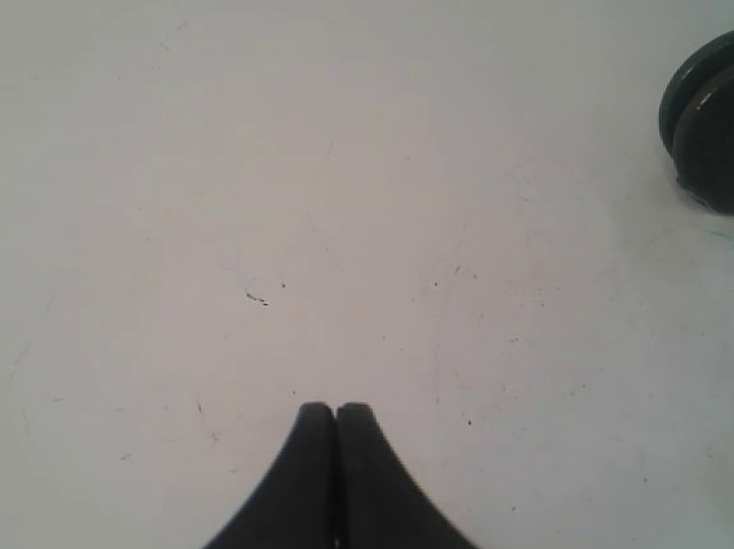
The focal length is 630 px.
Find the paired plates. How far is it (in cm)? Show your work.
Location: (706, 121)
Opposite edges: (699, 49), (699, 201)
Size in the image = 201 - 49 = 152 px
Real size ≈ 8.7 cm
Depth = focal length * real size / size in the image = 630 * 8.7 / 152 = 36.1 cm
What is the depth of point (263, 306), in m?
0.32
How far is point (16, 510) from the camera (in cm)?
24.3
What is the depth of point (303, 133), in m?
0.45
